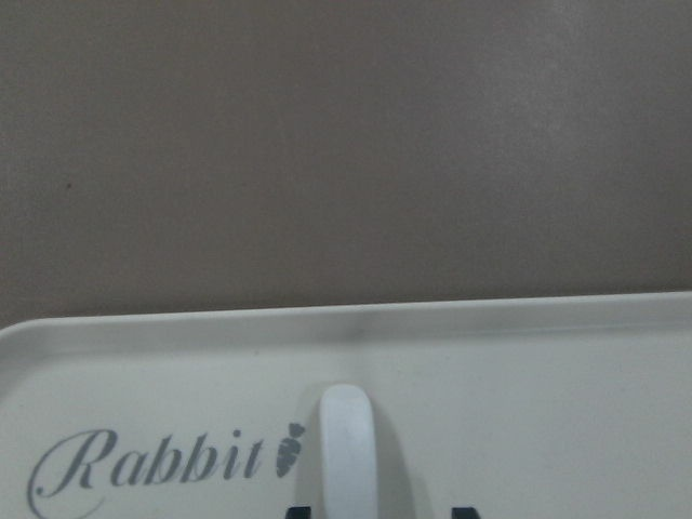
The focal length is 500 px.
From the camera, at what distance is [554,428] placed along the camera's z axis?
17.7cm

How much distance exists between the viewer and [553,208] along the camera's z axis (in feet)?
0.685

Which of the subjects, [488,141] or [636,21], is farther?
[636,21]

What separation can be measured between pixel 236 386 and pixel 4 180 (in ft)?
0.407

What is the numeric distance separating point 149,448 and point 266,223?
9.0 centimetres

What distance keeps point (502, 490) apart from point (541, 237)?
97 mm

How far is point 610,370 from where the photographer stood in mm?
185

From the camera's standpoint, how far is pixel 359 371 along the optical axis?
7.06 inches

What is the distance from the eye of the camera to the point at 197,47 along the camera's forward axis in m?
0.225

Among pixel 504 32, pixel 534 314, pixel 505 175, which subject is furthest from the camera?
pixel 504 32

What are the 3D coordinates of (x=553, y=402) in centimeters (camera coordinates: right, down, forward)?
(7.4, 5.0, 18.0)

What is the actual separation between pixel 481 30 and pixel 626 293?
0.451 ft

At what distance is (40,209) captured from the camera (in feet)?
0.635

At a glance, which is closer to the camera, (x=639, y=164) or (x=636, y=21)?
(x=639, y=164)

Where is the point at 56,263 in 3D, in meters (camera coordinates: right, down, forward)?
(-0.108, 0.000, 0.187)

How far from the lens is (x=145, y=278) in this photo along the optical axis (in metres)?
0.187

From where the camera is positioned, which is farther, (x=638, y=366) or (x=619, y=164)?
(x=619, y=164)

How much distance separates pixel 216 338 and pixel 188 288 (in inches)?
0.93

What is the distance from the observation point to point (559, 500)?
16.9 centimetres

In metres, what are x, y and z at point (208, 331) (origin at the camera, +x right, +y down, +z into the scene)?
(-0.048, 0.024, 0.176)

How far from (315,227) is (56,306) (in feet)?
0.323

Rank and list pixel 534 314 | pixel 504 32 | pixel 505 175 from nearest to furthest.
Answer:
pixel 534 314
pixel 505 175
pixel 504 32

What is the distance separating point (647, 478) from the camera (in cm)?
17.3
